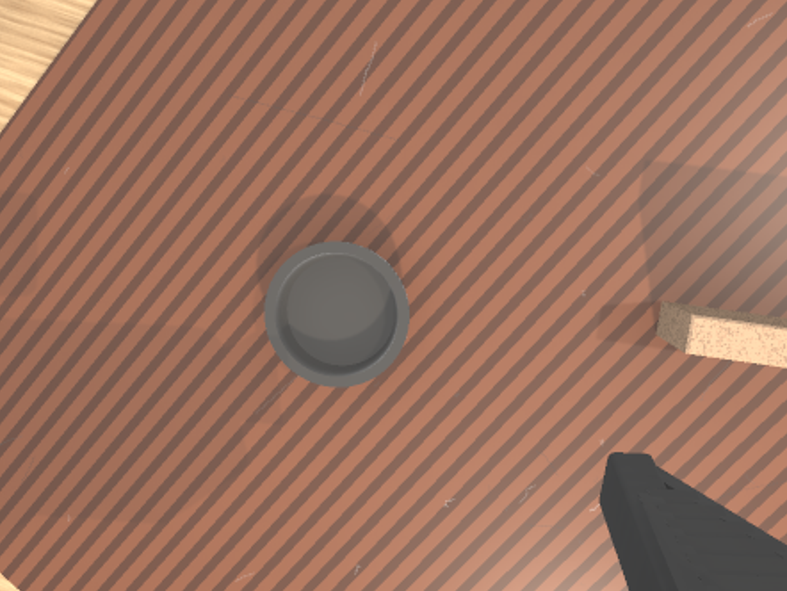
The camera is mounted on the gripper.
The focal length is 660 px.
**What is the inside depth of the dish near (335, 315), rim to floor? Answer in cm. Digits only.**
0.9

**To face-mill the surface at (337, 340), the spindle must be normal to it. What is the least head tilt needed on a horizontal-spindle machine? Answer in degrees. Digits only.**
90

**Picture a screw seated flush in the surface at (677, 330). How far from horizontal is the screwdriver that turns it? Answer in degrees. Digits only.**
0

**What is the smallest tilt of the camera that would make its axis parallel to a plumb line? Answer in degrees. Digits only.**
9

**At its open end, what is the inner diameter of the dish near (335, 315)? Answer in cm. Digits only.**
4.5

